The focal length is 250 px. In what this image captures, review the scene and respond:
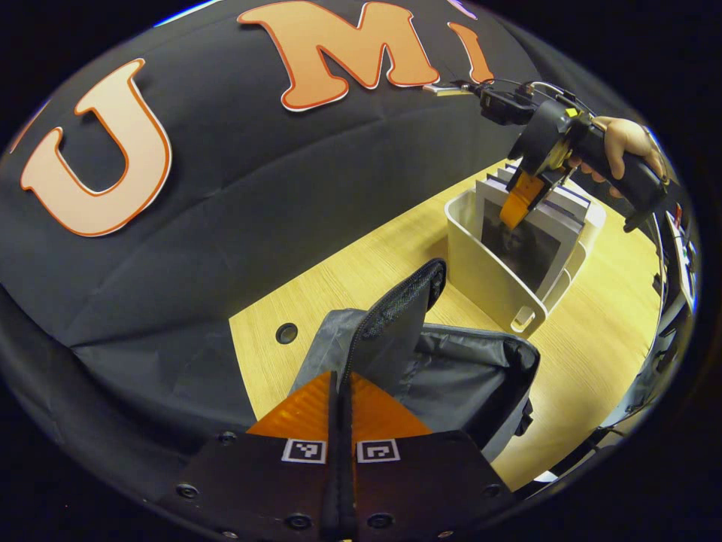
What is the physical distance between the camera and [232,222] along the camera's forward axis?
0.400 metres

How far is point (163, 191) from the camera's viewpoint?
272 mm

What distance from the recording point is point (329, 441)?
2.66 inches

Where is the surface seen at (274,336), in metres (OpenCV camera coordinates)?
(-0.207, 0.181, 0.531)

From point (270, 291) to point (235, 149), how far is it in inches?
16.67

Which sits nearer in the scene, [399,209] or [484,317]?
[484,317]

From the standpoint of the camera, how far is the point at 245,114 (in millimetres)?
266

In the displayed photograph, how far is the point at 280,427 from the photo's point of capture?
0.242 feet

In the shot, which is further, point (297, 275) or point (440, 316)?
point (297, 275)

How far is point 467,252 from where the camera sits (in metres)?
0.382

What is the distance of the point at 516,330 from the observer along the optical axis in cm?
36.2

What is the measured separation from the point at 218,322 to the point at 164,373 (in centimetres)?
28.9

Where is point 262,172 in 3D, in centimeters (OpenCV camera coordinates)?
(-16.8, -19.9, 36.6)

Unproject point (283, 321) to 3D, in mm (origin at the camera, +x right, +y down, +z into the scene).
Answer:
(-189, 139, 554)

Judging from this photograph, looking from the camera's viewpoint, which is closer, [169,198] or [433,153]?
[169,198]

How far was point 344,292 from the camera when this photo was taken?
563 millimetres

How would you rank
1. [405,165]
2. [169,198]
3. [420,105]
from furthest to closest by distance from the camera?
[405,165], [420,105], [169,198]

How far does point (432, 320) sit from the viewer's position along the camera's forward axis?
46.0 centimetres

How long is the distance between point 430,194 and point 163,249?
708 millimetres

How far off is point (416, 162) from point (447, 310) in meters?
0.413

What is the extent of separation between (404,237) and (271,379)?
0.514 meters

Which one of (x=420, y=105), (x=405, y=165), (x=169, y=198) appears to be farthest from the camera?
(x=405, y=165)

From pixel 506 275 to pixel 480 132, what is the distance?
23.20 inches
